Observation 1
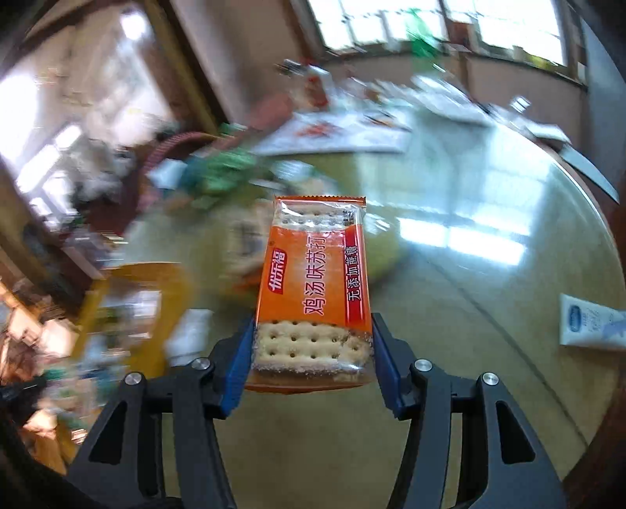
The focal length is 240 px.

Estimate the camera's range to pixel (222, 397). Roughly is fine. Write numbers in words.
six centimetres
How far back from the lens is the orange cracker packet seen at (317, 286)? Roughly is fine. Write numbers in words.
eleven centimetres
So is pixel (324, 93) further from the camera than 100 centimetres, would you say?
no
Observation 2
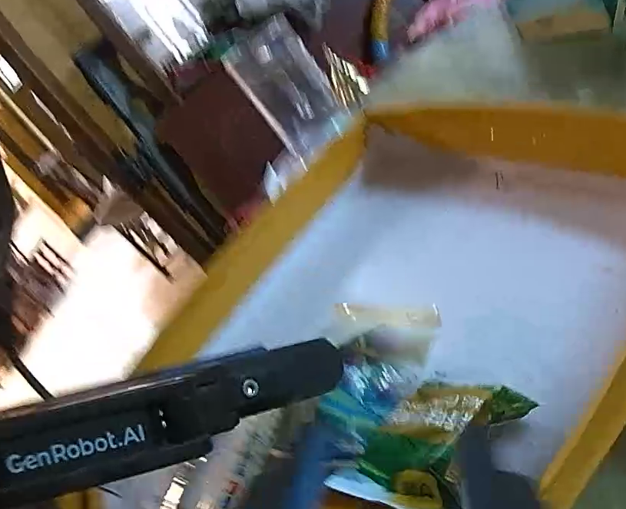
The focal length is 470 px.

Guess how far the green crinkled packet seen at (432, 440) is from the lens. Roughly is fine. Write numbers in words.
thirteen centimetres
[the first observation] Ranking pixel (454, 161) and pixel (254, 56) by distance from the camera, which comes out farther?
pixel (254, 56)
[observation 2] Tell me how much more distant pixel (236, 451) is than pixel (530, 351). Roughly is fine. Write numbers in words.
three centimetres
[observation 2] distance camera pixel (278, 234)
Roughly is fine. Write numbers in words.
twenty-nine centimetres
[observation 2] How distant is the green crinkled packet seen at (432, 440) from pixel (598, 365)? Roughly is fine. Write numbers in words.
seven centimetres
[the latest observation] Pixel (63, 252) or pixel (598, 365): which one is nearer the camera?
pixel (598, 365)
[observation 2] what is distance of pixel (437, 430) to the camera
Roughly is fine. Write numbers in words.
thirteen centimetres
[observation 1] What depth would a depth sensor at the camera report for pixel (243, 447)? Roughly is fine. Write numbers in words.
sixteen centimetres
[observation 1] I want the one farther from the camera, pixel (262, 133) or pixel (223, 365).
pixel (262, 133)
